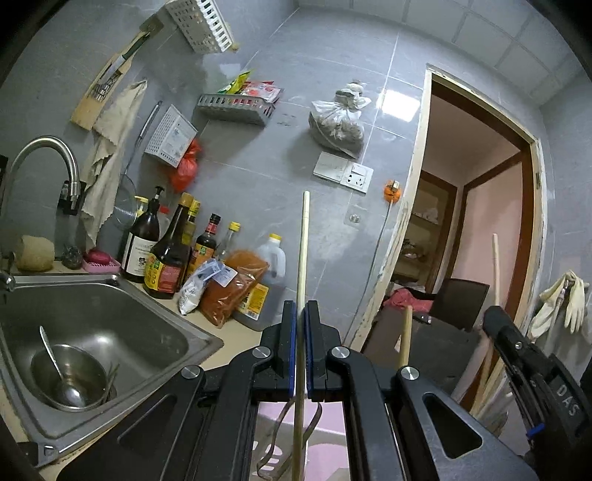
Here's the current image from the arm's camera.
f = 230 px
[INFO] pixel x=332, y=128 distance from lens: 57.9cm
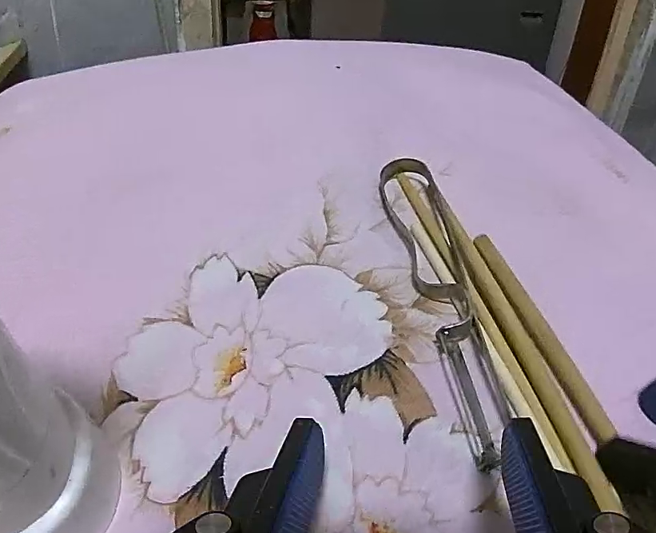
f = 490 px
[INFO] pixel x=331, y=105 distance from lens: 28.9cm
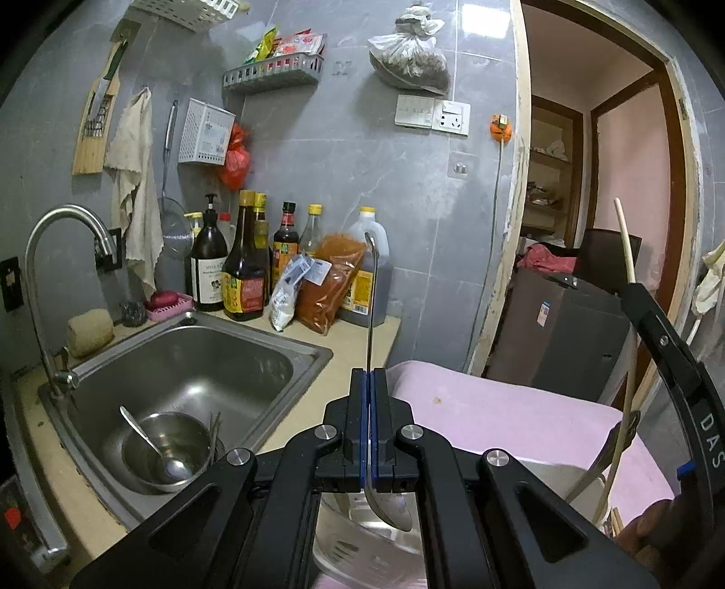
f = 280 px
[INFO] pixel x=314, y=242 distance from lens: 65.7cm
